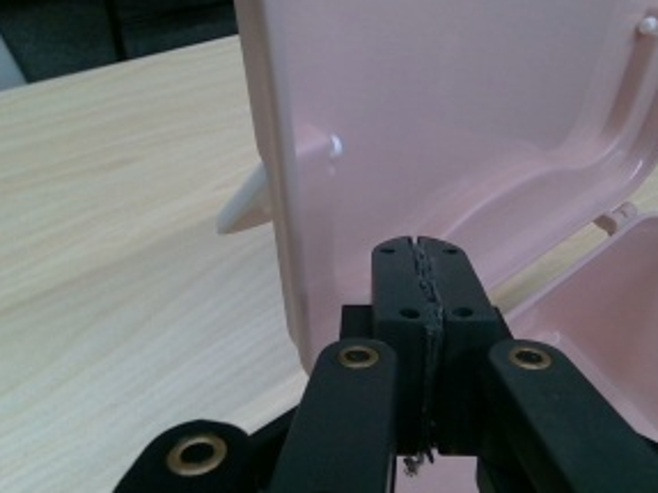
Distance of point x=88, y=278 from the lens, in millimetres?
About 328 millimetres
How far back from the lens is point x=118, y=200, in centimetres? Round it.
About 37 centimetres
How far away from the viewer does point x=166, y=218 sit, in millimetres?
About 363 millimetres
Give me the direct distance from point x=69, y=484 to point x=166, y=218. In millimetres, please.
About 175 millimetres
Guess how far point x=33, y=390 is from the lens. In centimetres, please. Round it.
About 28 centimetres
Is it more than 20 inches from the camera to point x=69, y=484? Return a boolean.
False
